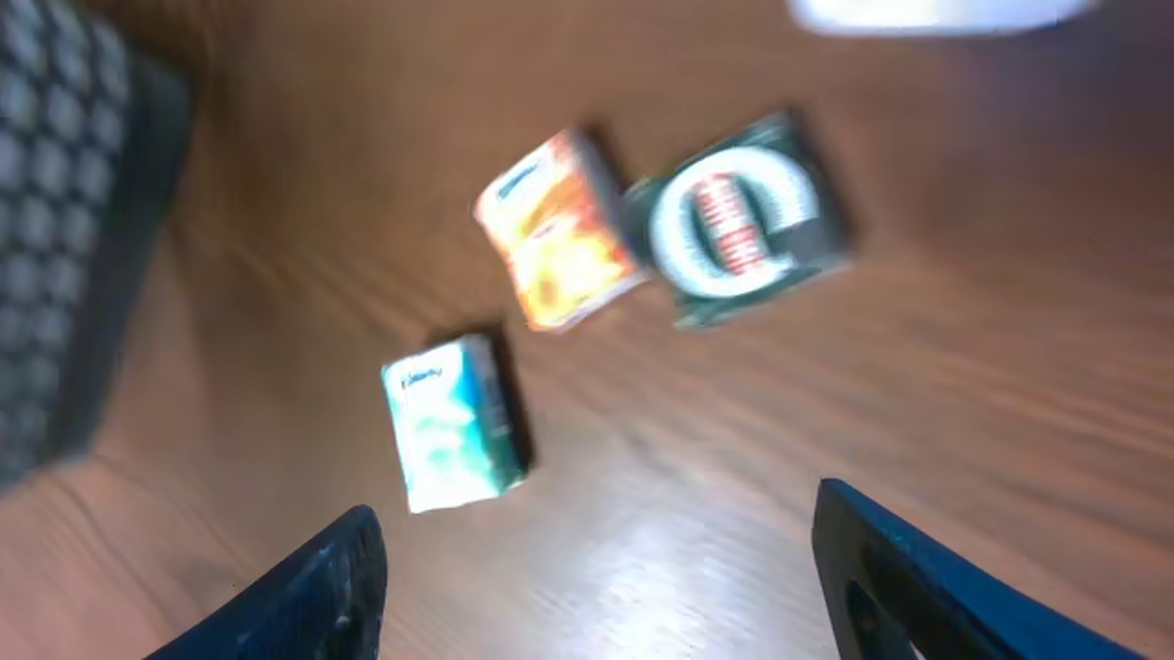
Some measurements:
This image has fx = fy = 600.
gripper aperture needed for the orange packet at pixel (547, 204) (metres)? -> 0.058 m
